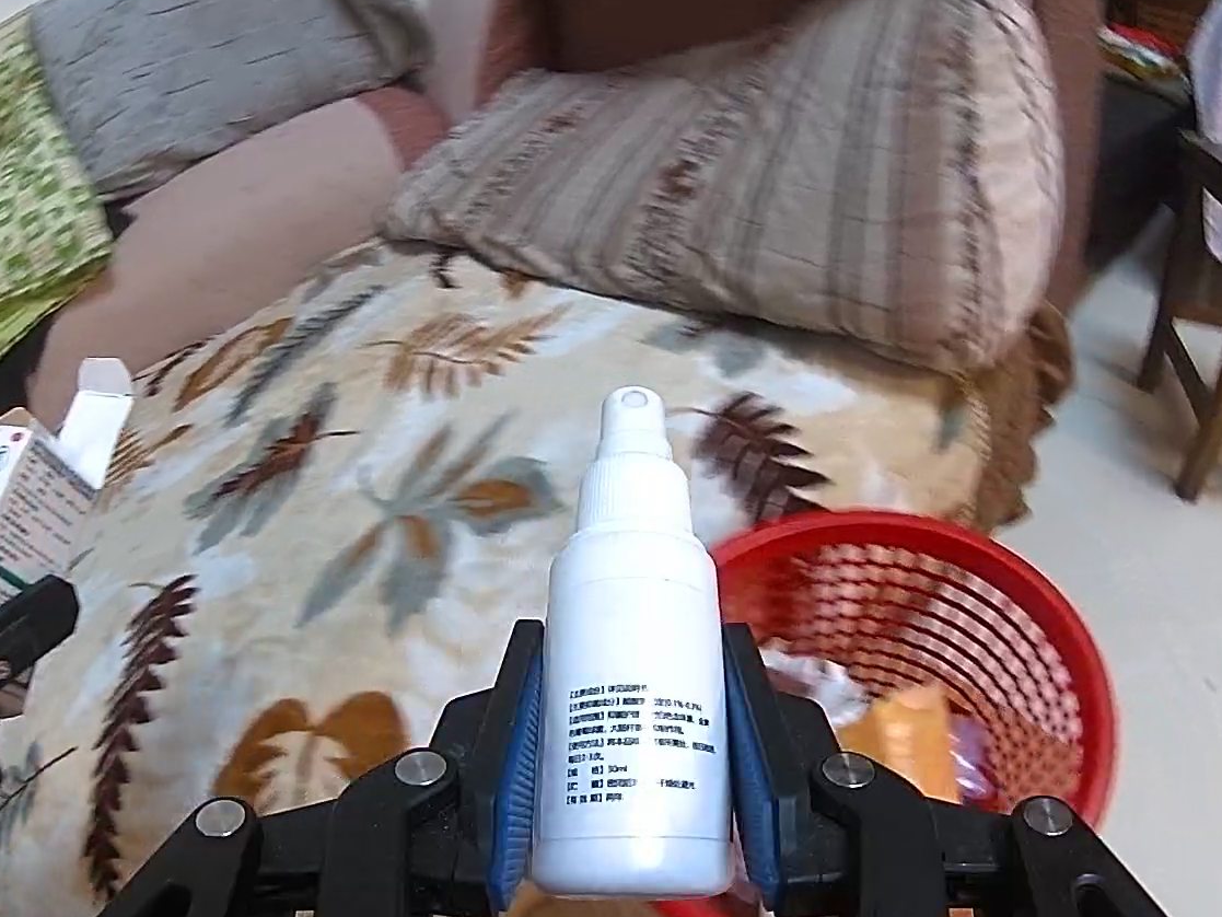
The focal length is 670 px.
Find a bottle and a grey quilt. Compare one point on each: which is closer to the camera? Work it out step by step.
Bottle: at (636, 759), depth ~ 8.6 cm
Grey quilt: at (222, 33), depth ~ 67.0 cm
Depths: 8.6 < 67.0
Closer to the camera: bottle
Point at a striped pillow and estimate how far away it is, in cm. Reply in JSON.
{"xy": [860, 166], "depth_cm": 37.6}
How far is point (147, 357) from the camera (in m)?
0.680
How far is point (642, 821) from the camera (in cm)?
8.1
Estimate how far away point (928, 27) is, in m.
0.346
